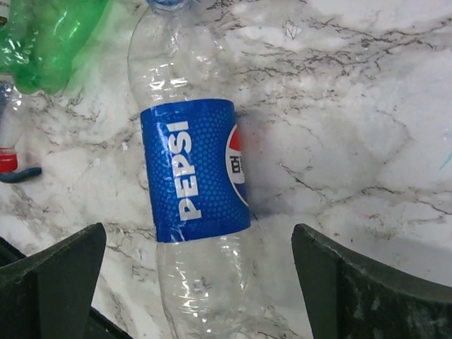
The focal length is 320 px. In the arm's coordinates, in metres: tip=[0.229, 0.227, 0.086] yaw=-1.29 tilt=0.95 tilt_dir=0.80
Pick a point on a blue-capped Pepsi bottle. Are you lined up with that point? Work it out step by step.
Blue-capped Pepsi bottle: at (208, 248)
Spot straight below the gripper: (235, 219)
Gap right in the image ≈ -0.013 m
Gap up in the image ≈ -0.016 m
Image right, in the arm's axes = (cos(yaw), sin(yaw)) = (cos(-1.29), sin(-1.29)) = (0.277, -0.961)
Image up, in the arm's axes = (-sin(yaw), cos(yaw)) = (0.961, 0.277)
Move = gap right * image right + gap up * image up = -0.013 * (0.277, -0.961) + (-0.016) * (0.961, 0.277) = (-0.019, 0.008) m
Goal = tip + move = (0.229, 0.227) + (-0.019, 0.008) = (0.210, 0.235) m
Length of the move = sqrt((-0.019)^2 + 0.008^2) = 0.021 m
Lined up (within 0.02 m)? 0.021 >= 0.02, so no
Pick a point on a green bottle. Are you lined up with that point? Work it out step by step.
Green bottle: at (50, 24)
Spot straight below the gripper: (235, 219)
Gap right in the image ≈ -0.149 m
Gap up in the image ≈ 0.138 m
Image right, in the arm's axes = (cos(yaw), sin(yaw)) = (cos(-1.29), sin(-1.29)) = (0.277, -0.961)
Image up, in the arm's axes = (-sin(yaw), cos(yaw)) = (0.961, 0.277)
Move = gap right * image right + gap up * image up = -0.149 * (0.277, -0.961) + 0.138 * (0.961, 0.277) = (0.091, 0.181) m
Goal = tip + move = (0.229, 0.227) + (0.091, 0.181) = (0.320, 0.408) m
Length of the move = sqrt(0.091^2 + 0.181^2) = 0.203 m
Lined up (within 0.02 m)? 0.203 >= 0.02, so no
